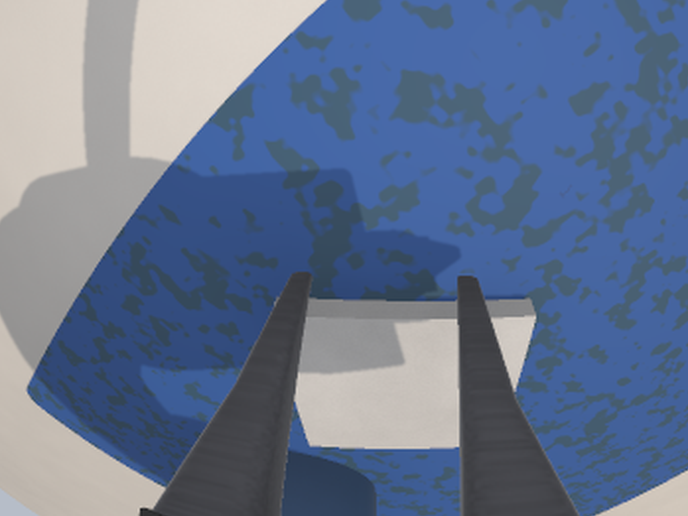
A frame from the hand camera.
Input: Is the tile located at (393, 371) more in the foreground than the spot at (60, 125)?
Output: No.
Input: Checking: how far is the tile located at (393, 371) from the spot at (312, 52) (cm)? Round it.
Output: 10 cm.
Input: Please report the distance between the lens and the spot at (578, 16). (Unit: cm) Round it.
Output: 7 cm.
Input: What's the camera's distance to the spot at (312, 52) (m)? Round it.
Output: 0.09 m.
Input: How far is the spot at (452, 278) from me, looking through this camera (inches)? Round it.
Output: 5 in.
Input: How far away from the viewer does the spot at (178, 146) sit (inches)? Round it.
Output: 4 in.
